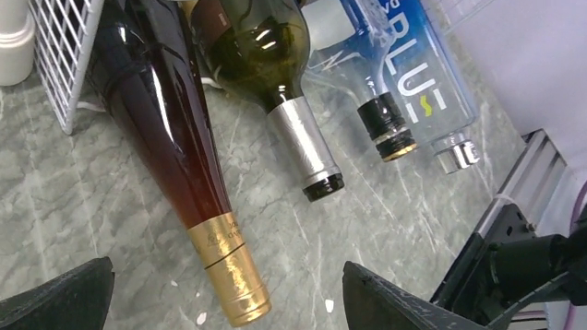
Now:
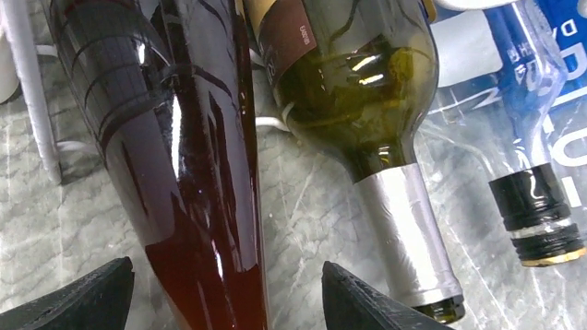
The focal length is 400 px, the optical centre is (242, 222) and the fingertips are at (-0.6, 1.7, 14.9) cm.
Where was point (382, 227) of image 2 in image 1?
[288, 138]
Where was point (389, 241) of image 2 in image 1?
[293, 146]
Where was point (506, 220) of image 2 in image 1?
[370, 134]
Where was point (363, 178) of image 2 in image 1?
[271, 110]
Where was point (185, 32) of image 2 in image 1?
[150, 21]
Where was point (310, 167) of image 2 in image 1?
[237, 112]
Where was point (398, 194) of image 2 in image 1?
[294, 116]
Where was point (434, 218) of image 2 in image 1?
[319, 131]
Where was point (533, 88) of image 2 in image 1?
[373, 45]
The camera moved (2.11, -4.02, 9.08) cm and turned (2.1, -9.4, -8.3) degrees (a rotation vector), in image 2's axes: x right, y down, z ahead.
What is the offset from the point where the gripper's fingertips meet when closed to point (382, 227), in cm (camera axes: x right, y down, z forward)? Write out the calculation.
In image 1: (288, 138)
Lens distortion: small
Without the rotation = (288, 138) rotated by (-2.1, 9.4, 8.3) degrees = (367, 163)
Shift in y = 163 - 227 = -64 px
Pixels from centre = 163 - 222 = -59 px
Depth = (focal length * move down - pixels from centre * move ahead) / shift = (400 * (-4.02) - (-59) * 9.08) / (-64) = (-1608 - (-535.72)) / (-64) = -1072.28 / (-64) = 16.8 cm
Right of the camera = (x - centre x) * depth / focal length = (382 - 242) * 16.8 / 400 = 5.9 cm
Down from the camera = (y - centre y) * depth / focal length = (227 - 222) * 16.8 / 400 = 0.2 cm
From the fingertips = (right, down, depth) - fingertips = (5.9, 0.2, 16.8) - (-0.6, 1.7, 14.9) = (6.5, -1.5, 1.9) cm
Between the fingers? no
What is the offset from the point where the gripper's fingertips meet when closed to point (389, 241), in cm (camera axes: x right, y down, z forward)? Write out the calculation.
In image 1: (293, 146)
Lens distortion: small
Without the rotation = (293, 146) rotated by (-2.1, 9.4, 8.3) degrees = (371, 172)
Shift in y = 172 - 241 = -69 px
Pixels from centre = 172 - 222 = -50 px
Depth = (focal length * move down - pixels from centre * move ahead) / shift = (400 * (-4.02) - (-50) * 9.08) / (-69) = (-1608 - (-454)) / (-69) = -1154 / (-69) = 16.7 cm
Right of the camera = (x - centre x) * depth / focal length = (389 - 242) * 16.7 / 400 = 6.1 cm
Down from the camera = (y - centre y) * depth / focal length = (241 - 222) * 16.7 / 400 = 0.8 cm
From the fingertips = (right, down, depth) - fingertips = (6.1, 0.8, 16.7) - (-0.6, 1.7, 14.9) = (6.7, -0.9, 1.8) cm
Between the fingers? no
